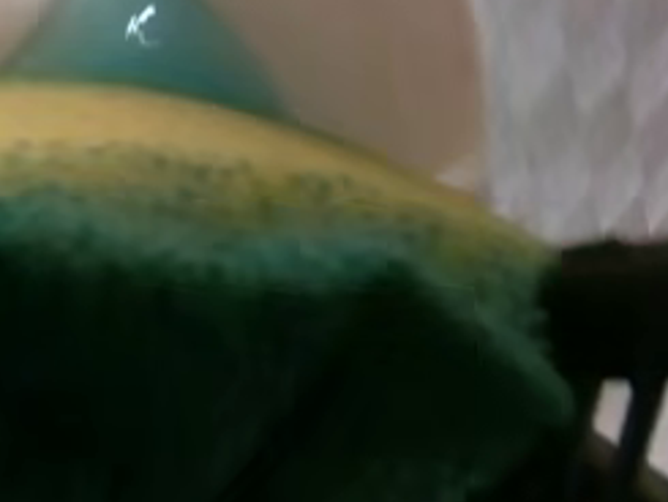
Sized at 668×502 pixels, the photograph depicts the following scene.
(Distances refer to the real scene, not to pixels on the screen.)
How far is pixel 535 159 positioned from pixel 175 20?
74mm

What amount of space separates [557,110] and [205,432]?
0.299 ft

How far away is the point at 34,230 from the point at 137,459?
20mm

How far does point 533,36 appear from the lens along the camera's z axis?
0.13m

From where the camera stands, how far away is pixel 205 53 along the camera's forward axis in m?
0.08

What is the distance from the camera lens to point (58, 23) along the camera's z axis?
0.07m

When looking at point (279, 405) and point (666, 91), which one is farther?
point (666, 91)

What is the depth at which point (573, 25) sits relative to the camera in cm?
13.6

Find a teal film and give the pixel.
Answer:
(134,17)

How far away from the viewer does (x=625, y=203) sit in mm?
167

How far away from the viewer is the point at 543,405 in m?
0.08

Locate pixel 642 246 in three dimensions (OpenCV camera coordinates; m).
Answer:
(0.023, 0.000, 0.077)

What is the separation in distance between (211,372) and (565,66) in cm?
9.1

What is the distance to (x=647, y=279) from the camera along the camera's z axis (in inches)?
2.86

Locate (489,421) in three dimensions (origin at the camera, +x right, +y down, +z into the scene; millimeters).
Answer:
(12, 14, 77)

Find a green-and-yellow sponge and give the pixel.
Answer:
(44, 421)

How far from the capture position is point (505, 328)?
0.08 m
